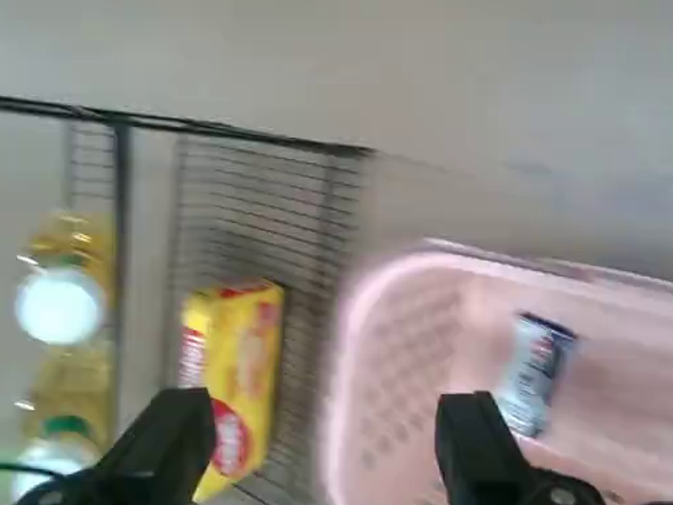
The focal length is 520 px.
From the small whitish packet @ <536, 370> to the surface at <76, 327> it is 31.5 cm.
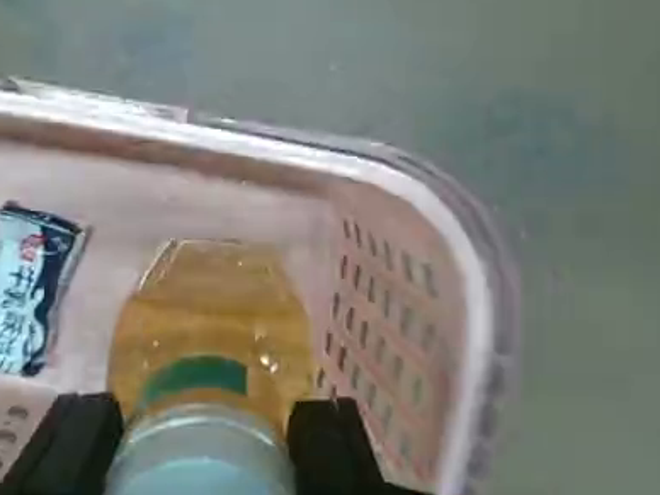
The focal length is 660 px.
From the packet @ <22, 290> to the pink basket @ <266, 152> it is 20.4 cm.
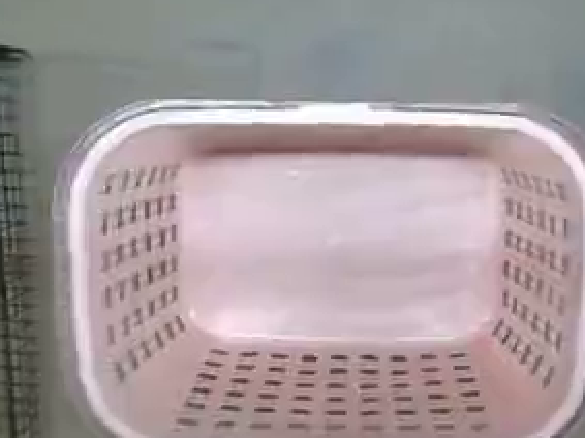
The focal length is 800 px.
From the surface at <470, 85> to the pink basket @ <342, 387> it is 23.4 cm.
